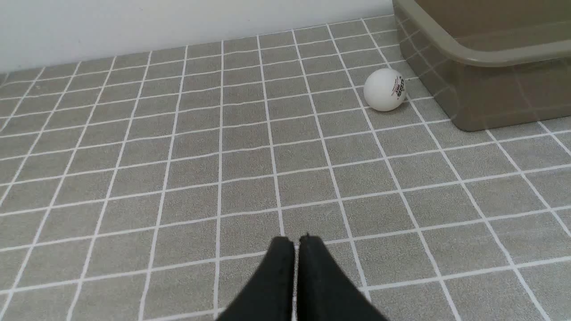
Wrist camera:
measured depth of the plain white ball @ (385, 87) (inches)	14.8
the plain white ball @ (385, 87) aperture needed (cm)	3.8
